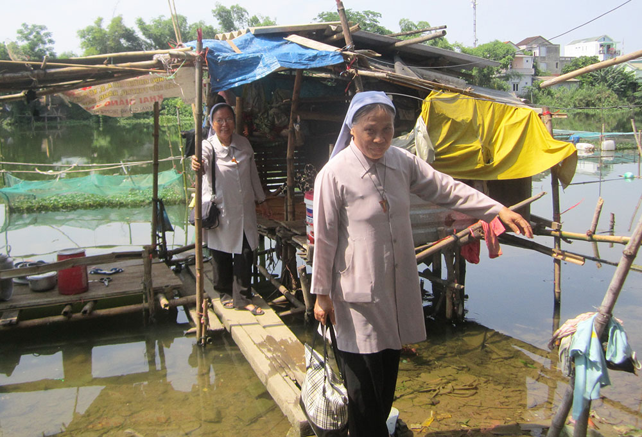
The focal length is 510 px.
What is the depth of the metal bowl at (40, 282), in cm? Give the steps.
Edge pixels: (28, 285), (56, 279)
True size: about 32.4 cm
Size in pixels = sqrt((56 - 28)^2 + (285 - 279)^2) = 29 px
Depth = focal length * true size / size in pixels = 510 * 32.4 / 29 = 569.8 cm
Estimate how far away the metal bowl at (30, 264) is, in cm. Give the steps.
Edge pixels: (14, 263), (45, 263)
True size: about 37.7 cm
Size in pixels = 45 - 14 = 31 px
Depth = focal length * true size / size in pixels = 510 * 37.7 / 31 = 620.2 cm
